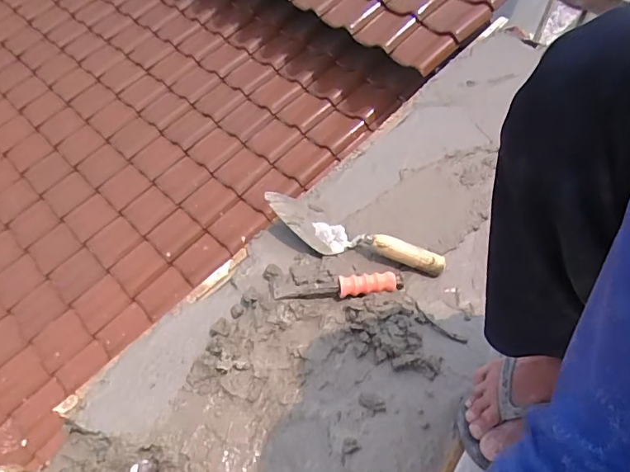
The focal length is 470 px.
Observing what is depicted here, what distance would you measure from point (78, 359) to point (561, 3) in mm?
2545

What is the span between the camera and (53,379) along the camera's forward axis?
7.572ft

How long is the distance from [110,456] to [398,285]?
0.452m

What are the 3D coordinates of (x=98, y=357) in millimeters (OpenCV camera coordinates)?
(-1025, 580, 2332)

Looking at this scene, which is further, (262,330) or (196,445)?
(262,330)

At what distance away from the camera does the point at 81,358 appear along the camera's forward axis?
2.339 m

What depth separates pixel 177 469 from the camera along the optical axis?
582 millimetres

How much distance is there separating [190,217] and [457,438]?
2.159 meters

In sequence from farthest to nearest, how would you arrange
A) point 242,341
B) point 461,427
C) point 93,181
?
point 93,181
point 242,341
point 461,427

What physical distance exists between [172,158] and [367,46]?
4.190ft

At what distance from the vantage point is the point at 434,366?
0.654 metres

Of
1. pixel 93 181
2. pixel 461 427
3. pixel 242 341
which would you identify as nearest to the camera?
pixel 461 427

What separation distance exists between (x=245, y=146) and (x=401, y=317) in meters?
2.100

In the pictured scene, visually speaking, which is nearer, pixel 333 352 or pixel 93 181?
pixel 333 352

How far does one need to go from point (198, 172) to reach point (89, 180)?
595 millimetres

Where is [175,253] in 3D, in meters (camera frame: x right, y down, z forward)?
(-0.704, 0.090, 2.455)

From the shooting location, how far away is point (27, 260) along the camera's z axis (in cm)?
258.7

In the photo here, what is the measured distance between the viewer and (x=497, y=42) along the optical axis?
1277 millimetres

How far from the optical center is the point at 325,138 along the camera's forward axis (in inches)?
101.04

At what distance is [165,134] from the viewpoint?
2.717 m

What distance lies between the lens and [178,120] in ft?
9.037

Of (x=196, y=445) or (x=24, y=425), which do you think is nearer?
(x=196, y=445)

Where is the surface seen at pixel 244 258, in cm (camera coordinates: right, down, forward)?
(-11.5, 3.7, 78.7)
